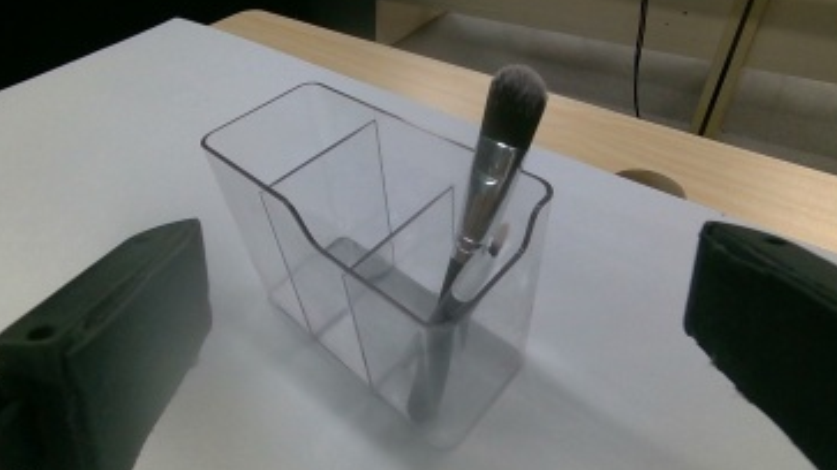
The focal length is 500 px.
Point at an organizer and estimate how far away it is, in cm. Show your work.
Pixel: (342, 183)
Edge pixels: (257, 109), (524, 344)
Size in the image = √((524 − 257)² + (344 − 109)²) = 356 px
Real size ≈ 14.9 cm
Distance from the camera = focal length × real size ÷ size in the image = 500 × 14.9 ÷ 356 = 20.9 cm
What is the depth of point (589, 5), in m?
1.330
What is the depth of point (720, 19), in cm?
118.0
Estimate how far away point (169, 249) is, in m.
0.077
